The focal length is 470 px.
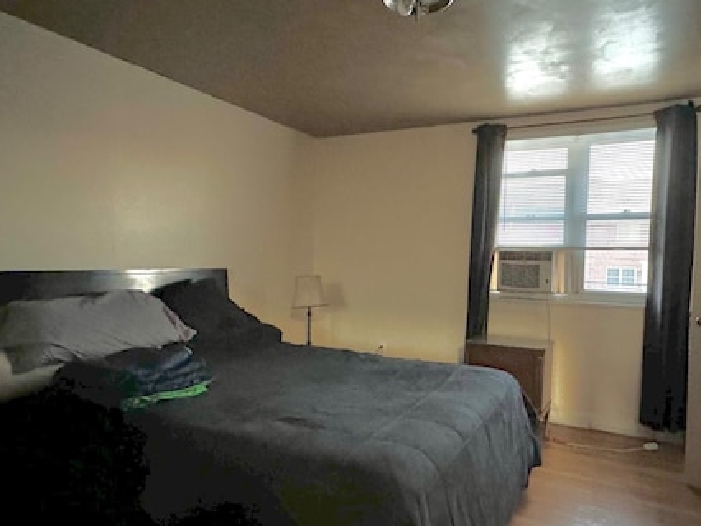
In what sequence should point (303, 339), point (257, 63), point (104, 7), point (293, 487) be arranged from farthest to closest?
point (303, 339), point (257, 63), point (104, 7), point (293, 487)

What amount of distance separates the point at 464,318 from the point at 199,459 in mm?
2767

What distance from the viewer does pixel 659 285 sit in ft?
9.94

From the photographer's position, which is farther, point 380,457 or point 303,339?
point 303,339

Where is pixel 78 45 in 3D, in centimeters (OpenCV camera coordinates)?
(-143, -115, 262)

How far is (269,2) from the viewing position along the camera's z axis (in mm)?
2094

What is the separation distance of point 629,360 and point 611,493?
1.19 metres

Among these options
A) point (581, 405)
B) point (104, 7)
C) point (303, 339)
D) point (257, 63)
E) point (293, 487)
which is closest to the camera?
point (293, 487)

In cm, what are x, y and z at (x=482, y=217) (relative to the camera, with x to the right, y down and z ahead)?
(107, -36, 367)

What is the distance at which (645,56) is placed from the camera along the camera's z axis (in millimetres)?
2454

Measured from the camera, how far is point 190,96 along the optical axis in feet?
10.7

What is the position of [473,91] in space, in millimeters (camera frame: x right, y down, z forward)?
(825, -1138, 3081)

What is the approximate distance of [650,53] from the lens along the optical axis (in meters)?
2.41

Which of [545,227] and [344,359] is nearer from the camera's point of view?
[344,359]

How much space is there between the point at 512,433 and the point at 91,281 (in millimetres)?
2314

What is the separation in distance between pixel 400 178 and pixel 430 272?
0.88 metres

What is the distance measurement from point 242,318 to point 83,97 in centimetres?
150

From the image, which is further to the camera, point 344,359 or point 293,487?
point 344,359

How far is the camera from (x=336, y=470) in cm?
129

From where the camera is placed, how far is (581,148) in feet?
11.5

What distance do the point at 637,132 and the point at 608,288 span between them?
3.81 ft

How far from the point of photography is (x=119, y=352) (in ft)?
6.80

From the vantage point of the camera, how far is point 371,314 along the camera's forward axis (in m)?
4.30
